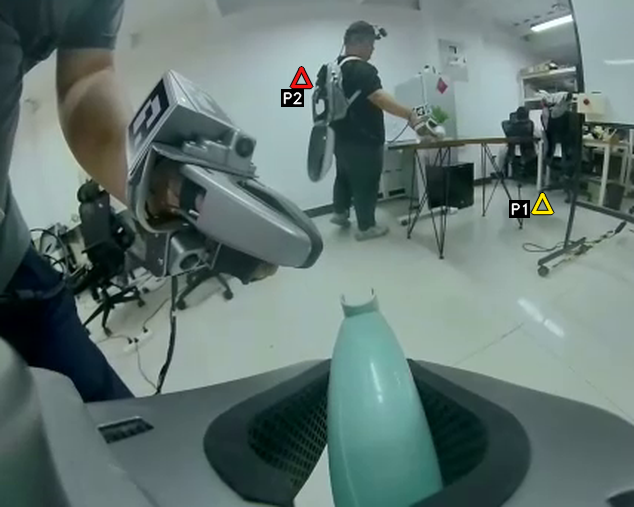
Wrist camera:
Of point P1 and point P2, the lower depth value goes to point P1.
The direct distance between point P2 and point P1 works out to 4.1 meters.
